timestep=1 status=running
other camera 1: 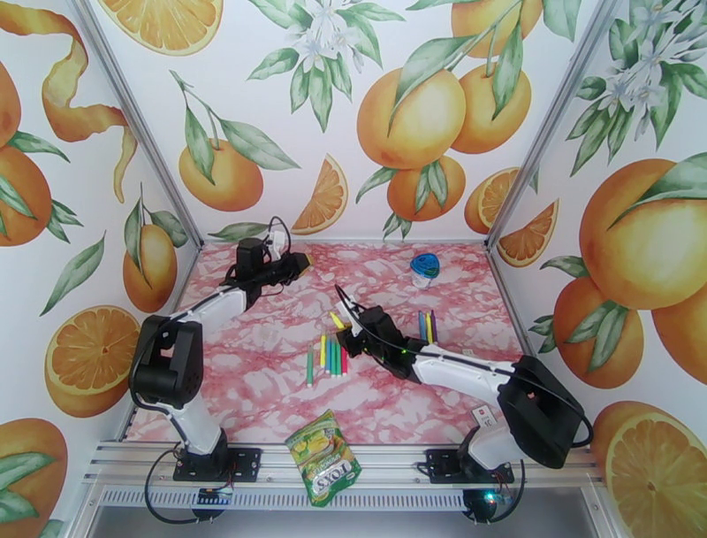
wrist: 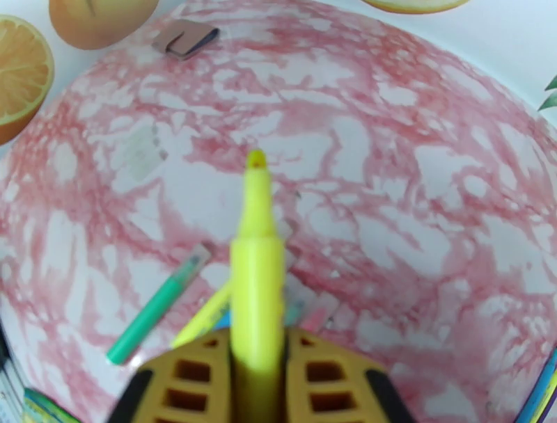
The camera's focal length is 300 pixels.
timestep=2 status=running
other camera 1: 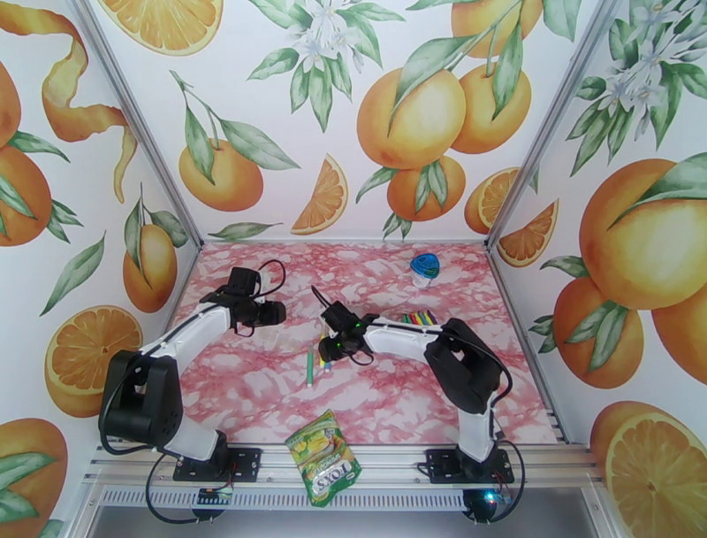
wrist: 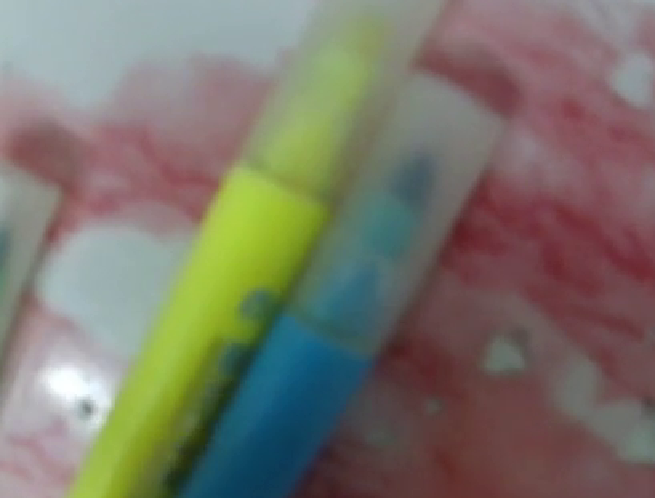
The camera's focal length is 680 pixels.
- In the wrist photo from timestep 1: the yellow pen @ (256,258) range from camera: 7.7 centimeters
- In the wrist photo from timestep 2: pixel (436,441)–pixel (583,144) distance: 4.9 centimeters
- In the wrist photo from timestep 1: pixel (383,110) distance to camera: 27.8 centimeters
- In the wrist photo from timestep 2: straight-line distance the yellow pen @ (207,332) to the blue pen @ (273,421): 1.5 centimeters
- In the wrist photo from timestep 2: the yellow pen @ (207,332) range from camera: 8.8 centimeters
